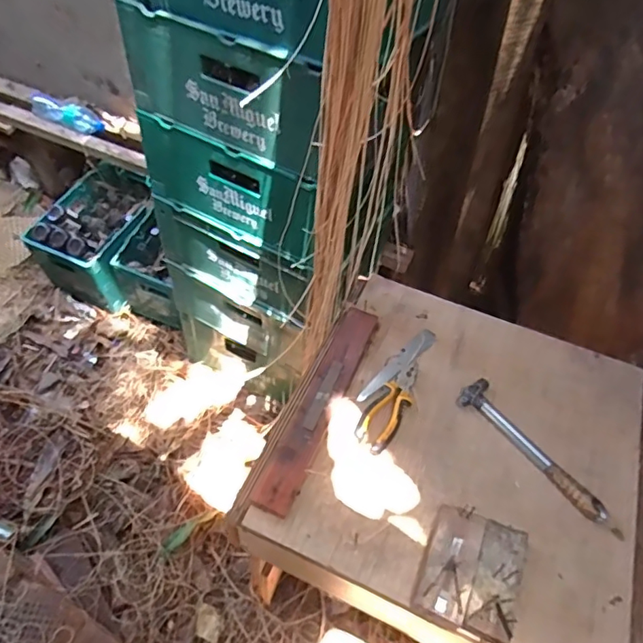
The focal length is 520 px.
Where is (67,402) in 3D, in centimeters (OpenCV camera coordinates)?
(-74.9, 24.0, 152.6)

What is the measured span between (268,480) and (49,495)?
97.9cm

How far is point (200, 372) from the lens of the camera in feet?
5.112

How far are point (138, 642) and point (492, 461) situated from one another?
3.088 ft

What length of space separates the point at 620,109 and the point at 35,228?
1546 mm

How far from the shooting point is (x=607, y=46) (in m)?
0.765

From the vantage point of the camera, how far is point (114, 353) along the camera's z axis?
5.383ft

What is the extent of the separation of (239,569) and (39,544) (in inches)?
19.54

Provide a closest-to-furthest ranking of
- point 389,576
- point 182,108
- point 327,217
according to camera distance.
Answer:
point 389,576
point 327,217
point 182,108

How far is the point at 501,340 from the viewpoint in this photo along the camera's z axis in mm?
830

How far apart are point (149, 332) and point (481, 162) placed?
114.8 centimetres

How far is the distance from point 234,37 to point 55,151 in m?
1.487

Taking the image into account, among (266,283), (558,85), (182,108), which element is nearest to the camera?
(558,85)

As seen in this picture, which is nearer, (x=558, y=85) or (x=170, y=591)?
(x=558, y=85)

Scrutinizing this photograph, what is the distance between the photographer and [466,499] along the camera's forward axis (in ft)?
2.206

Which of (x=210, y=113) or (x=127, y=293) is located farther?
(x=127, y=293)

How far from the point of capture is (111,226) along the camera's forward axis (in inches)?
68.23

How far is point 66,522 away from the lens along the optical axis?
130.5 cm

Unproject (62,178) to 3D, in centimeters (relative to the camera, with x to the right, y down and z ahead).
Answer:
(-101.2, -55.9, 201.9)

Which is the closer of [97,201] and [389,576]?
[389,576]

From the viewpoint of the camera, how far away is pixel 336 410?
28.56 inches

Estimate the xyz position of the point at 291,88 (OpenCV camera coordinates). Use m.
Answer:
(-0.046, -0.357, 0.791)

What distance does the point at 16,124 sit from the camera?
176.0 centimetres
